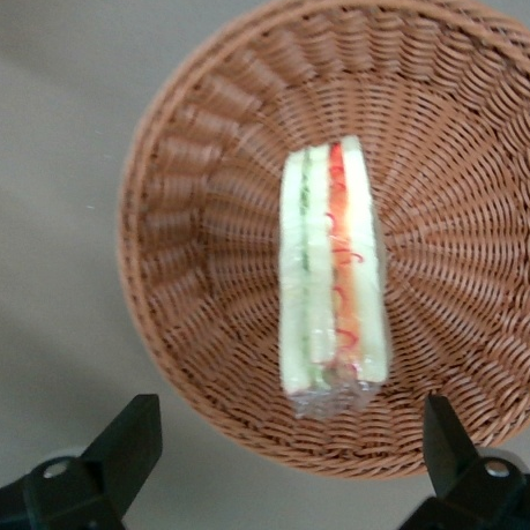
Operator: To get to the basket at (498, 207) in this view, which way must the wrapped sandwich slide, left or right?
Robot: right
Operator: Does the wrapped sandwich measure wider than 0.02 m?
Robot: Yes.
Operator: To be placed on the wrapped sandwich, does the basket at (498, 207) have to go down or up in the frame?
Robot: down
